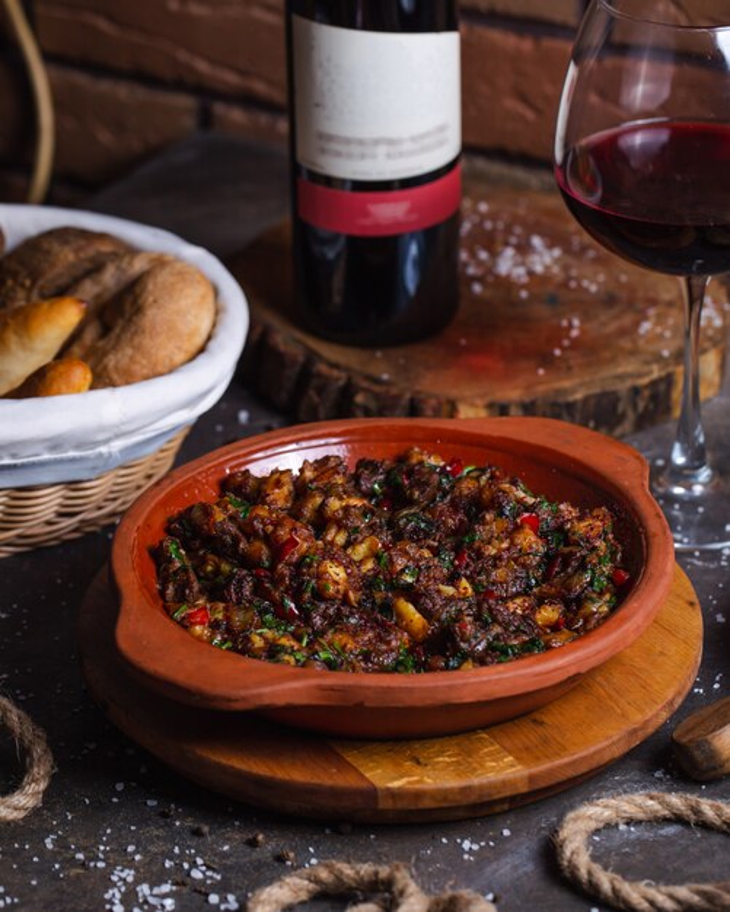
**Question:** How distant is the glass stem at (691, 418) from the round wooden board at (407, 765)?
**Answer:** 24.8 centimeters.

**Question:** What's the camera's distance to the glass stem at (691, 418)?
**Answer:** 92.5 centimeters.

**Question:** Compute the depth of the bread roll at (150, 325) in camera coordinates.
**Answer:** 91.5 centimeters.

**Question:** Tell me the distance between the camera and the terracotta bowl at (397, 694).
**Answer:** 71.9 centimeters.

